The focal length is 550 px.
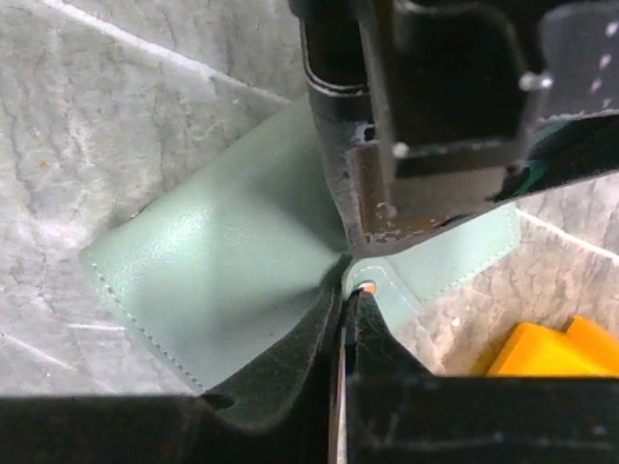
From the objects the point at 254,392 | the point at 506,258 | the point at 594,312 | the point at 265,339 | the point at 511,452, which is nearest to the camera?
the point at 511,452

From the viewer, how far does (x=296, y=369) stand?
9.0 centimetres

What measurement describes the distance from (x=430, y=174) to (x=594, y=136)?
6.5 centimetres

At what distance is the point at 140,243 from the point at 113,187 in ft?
0.052

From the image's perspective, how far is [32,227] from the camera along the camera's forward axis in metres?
0.137

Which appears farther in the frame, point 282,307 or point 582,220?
point 582,220

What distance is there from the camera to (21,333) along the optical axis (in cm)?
15.0

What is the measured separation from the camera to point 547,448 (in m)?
0.030

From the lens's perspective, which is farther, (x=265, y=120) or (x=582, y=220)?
(x=582, y=220)

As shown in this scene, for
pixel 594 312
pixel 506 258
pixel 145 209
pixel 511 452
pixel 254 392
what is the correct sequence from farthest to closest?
pixel 594 312
pixel 506 258
pixel 145 209
pixel 254 392
pixel 511 452

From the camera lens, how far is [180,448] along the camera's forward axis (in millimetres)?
33

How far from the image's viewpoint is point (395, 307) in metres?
0.160

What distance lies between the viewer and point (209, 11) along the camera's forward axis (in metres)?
0.126

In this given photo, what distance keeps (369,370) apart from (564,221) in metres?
0.146

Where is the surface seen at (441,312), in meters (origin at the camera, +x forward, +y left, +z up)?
(0.201, -0.050, -0.030)

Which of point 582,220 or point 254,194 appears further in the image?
point 582,220

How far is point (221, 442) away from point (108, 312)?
0.125 m

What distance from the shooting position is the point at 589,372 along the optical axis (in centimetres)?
17.3

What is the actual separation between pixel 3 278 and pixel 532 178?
4.98 inches

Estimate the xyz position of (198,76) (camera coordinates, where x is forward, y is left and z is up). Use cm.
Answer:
(13.2, 2.6, 3.7)

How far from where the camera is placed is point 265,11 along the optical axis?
129mm

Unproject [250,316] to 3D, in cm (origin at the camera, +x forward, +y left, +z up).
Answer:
(15.4, 1.6, -2.4)

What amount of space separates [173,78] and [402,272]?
0.079 meters
